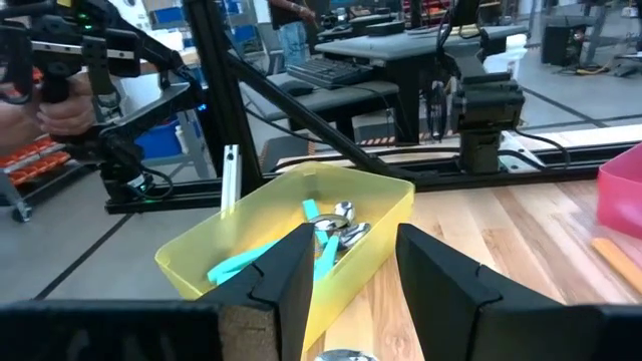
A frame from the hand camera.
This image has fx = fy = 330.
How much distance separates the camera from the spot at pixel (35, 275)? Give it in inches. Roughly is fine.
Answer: 65 inches
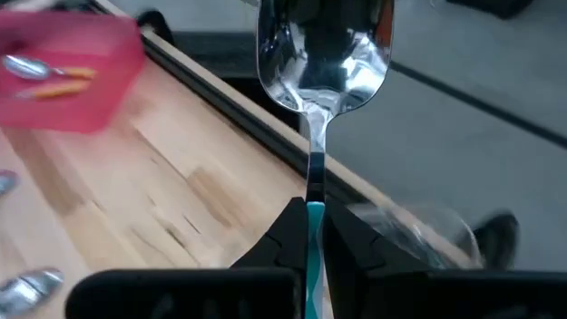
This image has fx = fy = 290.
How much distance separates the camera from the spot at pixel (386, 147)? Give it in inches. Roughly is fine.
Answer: 55 inches
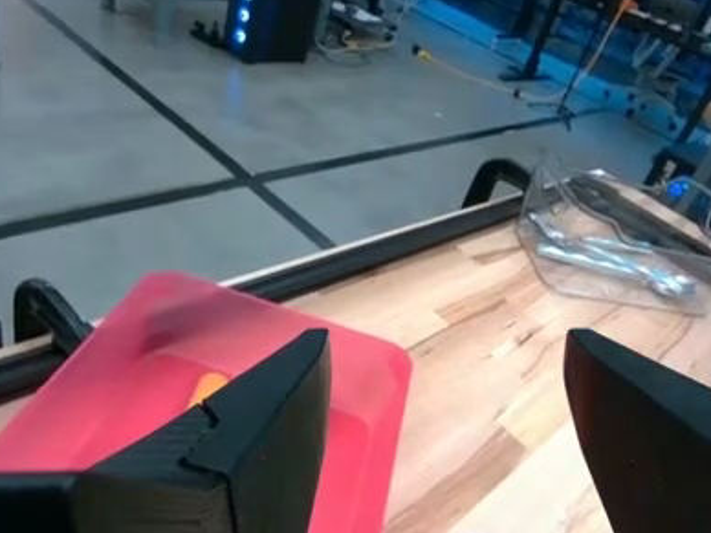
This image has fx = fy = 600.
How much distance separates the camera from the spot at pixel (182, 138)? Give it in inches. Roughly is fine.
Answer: 97 inches
